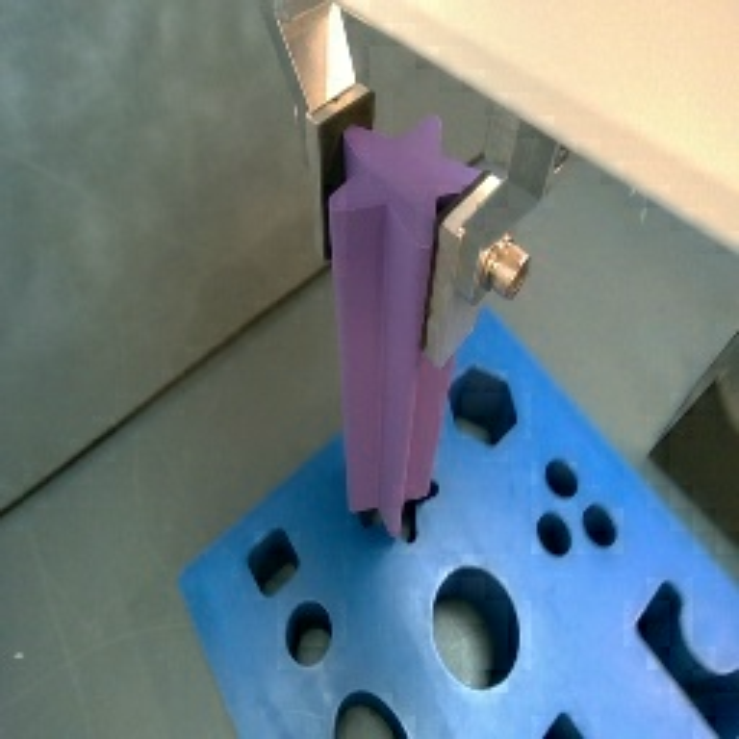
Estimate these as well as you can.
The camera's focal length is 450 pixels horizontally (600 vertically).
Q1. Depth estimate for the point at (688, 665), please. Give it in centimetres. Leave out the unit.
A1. 22.3

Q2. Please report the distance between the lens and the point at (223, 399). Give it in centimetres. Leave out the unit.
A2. 33.0

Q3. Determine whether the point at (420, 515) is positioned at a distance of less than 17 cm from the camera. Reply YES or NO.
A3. NO

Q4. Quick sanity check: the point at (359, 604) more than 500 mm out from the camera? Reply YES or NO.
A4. NO

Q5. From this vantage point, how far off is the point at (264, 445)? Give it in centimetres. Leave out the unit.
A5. 31.5

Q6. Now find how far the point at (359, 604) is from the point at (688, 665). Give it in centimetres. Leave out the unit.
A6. 16.5

